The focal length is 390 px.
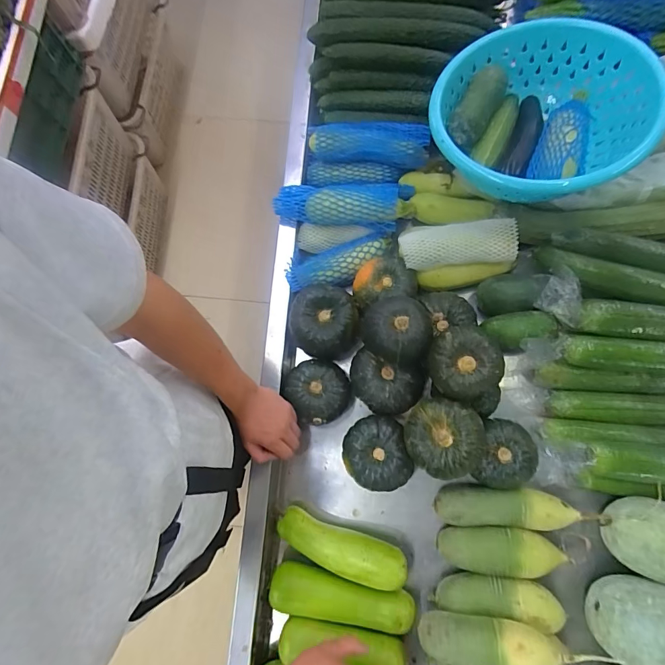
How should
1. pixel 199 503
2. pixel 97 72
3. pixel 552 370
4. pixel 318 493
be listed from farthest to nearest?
pixel 97 72 > pixel 318 493 > pixel 552 370 > pixel 199 503

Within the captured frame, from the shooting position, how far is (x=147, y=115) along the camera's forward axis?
1381mm

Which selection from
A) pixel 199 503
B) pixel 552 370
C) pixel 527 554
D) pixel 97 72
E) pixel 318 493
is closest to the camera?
pixel 199 503

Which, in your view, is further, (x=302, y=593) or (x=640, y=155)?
(x=302, y=593)

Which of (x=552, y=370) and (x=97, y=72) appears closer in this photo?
(x=552, y=370)

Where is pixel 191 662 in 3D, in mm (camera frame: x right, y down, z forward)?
(-486, 1133, 1364)

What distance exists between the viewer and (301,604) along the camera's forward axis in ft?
1.930

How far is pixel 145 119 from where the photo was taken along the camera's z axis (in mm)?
1392

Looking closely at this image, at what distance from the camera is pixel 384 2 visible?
686 mm

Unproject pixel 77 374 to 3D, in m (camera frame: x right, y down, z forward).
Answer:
(-0.191, 0.031, 0.291)

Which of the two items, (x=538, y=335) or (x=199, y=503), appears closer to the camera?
(x=199, y=503)

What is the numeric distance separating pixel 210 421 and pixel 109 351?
26.3 centimetres

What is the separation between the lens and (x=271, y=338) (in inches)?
81.03

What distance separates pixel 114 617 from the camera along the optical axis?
0.355 metres

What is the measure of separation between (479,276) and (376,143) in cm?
29.8

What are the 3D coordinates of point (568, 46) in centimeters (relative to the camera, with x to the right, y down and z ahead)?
(37.6, -45.7, 61.4)

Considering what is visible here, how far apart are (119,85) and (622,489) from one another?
1.591 m

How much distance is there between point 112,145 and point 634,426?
141.0cm

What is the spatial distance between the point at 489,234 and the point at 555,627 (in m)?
0.570

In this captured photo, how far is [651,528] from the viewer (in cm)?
52.3

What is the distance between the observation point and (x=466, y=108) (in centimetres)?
61.5

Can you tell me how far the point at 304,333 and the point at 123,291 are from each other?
0.328 metres

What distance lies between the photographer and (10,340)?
24.0 cm
